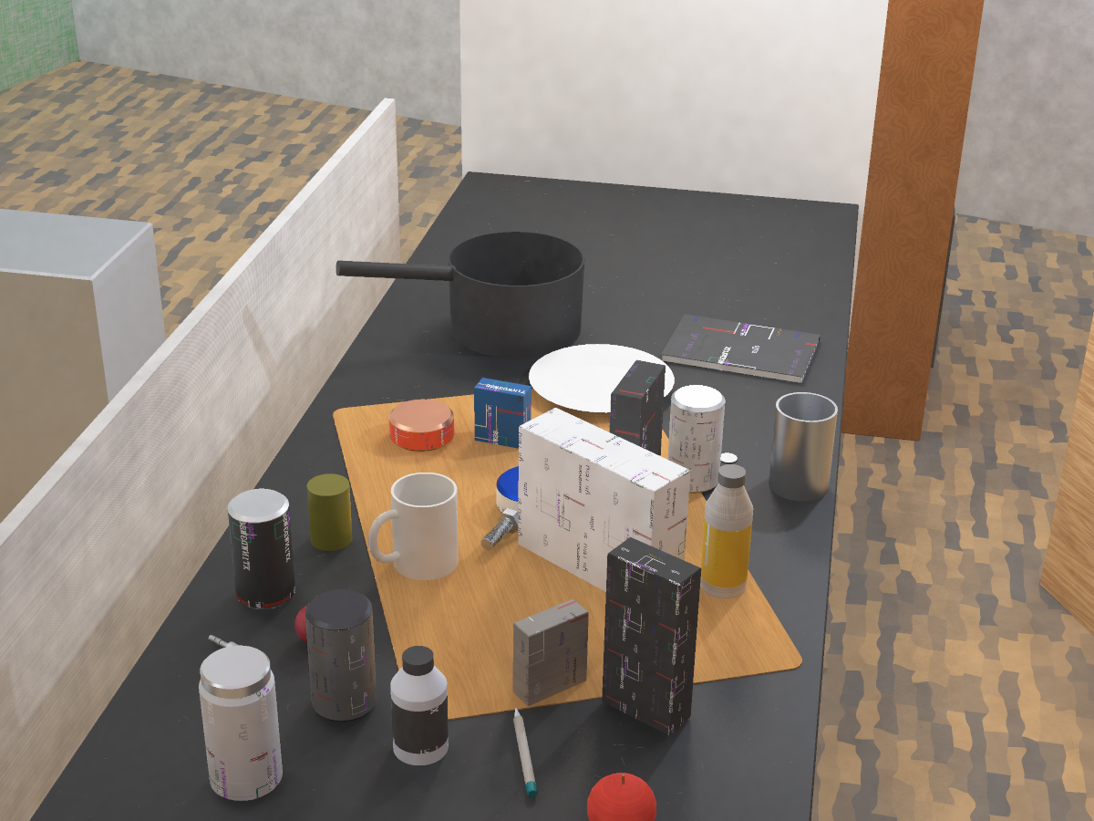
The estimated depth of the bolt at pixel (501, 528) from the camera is 1.9 meters.
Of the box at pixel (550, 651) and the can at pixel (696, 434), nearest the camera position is the box.
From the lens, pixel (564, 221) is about 2.8 meters away.
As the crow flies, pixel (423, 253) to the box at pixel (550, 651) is 1.2 meters.
